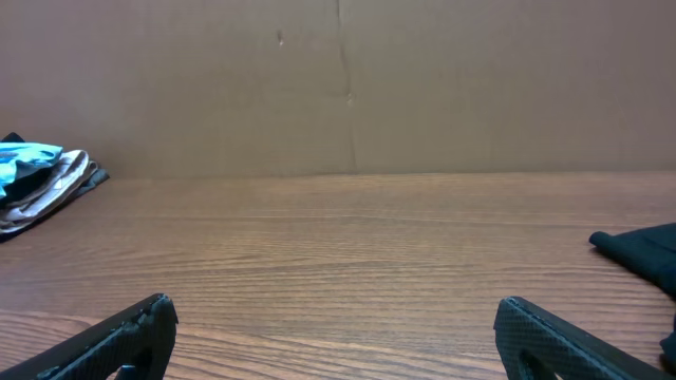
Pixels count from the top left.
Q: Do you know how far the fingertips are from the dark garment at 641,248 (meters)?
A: 0.411 metres
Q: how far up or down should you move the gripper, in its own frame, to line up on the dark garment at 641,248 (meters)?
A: 0.132 metres down
